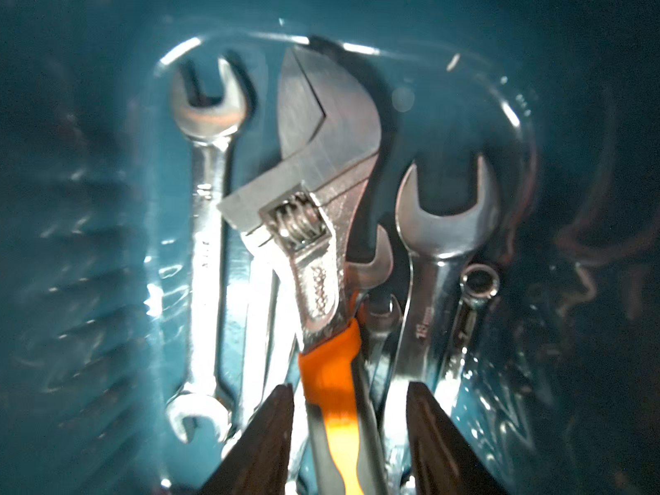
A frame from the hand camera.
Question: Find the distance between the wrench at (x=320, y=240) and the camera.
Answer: about 0.096 m

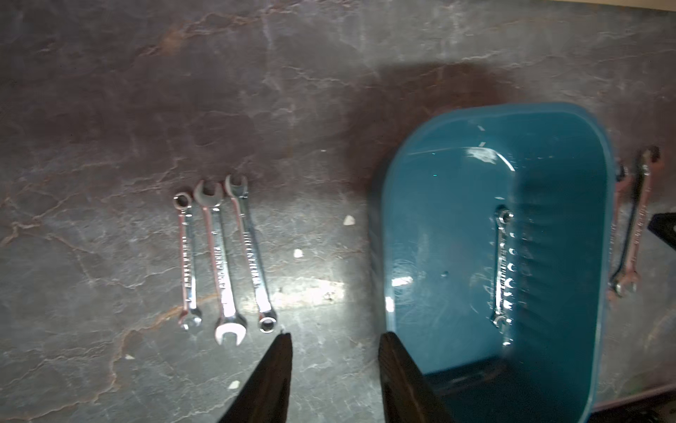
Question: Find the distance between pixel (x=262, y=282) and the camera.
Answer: about 0.189 m

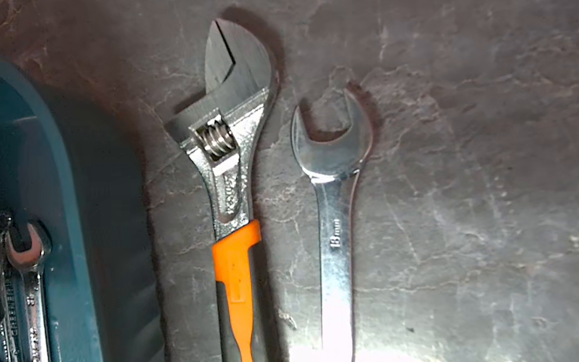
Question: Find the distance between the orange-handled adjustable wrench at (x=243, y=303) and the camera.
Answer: about 0.190 m

